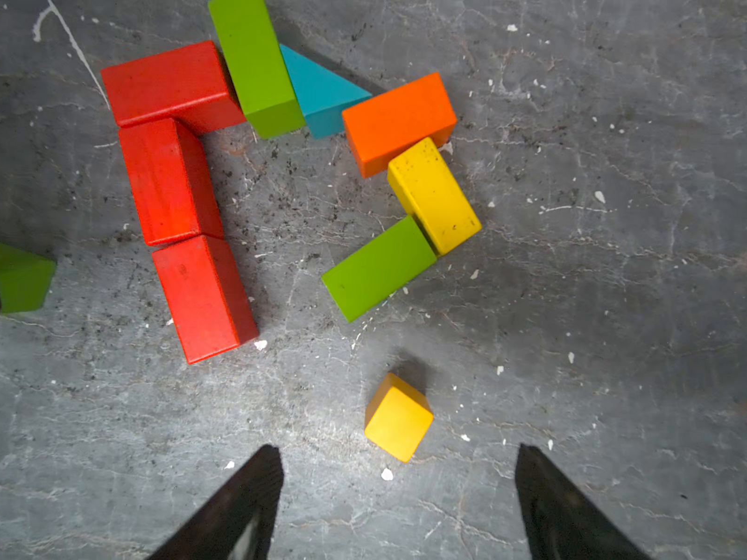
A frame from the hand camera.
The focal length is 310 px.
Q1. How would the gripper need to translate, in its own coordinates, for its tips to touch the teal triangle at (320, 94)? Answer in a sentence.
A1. My fingers reach the teal triangle at (320, 94) once I move 5.0 cm left, 9.6 cm up and 13.3 cm forward.

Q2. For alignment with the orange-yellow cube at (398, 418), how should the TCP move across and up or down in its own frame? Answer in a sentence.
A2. The alignment correction needed for the orange-yellow cube at (398, 418) in the tool frame is 0.6 cm left and 5.3 cm down.

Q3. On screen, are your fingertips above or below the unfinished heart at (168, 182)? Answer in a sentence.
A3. The fingertips appear below the unfinished heart at (168, 182) in the picture.

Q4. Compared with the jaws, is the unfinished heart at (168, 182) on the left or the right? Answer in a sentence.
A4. To grasp the unfinished heart at (168, 182), the jaws have to slide left.

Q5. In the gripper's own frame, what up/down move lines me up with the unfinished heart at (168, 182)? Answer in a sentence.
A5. In the gripper's frame, the vertical correction needed to align with the unfinished heart at (168, 182) is 5.7 cm up.

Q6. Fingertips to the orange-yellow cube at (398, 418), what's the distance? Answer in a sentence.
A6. The straight-line distance between the gripper tips and the orange-yellow cube at (398, 418) is 8.1 cm.

